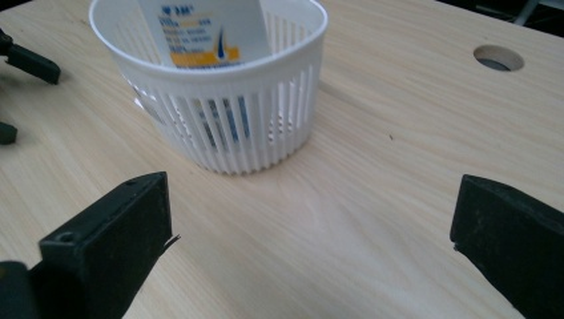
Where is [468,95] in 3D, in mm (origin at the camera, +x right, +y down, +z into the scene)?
(181, -62, 278)

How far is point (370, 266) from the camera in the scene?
184 mm

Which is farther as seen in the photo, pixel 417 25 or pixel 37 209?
pixel 417 25

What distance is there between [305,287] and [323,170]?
0.089 metres

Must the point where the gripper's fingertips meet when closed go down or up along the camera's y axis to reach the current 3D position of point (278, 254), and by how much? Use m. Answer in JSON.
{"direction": "down", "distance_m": 0.056}

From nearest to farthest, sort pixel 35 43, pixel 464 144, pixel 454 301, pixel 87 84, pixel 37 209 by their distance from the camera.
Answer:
pixel 454 301
pixel 37 209
pixel 464 144
pixel 87 84
pixel 35 43

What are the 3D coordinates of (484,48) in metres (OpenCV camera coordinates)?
(0.234, -0.127, 0.329)

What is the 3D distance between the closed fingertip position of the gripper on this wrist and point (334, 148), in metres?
0.135

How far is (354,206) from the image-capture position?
21.0cm

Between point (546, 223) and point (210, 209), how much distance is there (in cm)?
18.6

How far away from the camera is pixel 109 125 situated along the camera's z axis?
10.46 inches

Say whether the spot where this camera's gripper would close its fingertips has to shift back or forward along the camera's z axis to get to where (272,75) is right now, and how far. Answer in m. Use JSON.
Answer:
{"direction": "forward", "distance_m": 0.042}

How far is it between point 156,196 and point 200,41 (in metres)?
0.093

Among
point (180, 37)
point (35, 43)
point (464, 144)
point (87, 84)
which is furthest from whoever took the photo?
point (35, 43)

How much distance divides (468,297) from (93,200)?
26.5 cm

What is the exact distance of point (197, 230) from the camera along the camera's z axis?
20.2 cm

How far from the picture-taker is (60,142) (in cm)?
25.5

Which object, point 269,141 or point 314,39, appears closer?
point 314,39

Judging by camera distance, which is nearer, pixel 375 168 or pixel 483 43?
pixel 375 168

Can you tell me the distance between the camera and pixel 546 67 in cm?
30.0

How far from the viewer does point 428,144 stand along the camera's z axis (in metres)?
0.242

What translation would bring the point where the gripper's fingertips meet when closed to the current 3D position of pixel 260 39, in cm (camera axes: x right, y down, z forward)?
(-2.0, -7.1, 4.2)

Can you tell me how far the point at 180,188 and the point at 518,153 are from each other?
0.894ft

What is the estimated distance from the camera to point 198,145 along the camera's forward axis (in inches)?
7.76

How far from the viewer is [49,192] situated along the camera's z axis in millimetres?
225

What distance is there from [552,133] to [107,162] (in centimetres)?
37.8

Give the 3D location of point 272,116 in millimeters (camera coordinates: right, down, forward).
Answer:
(-6, -27, 182)
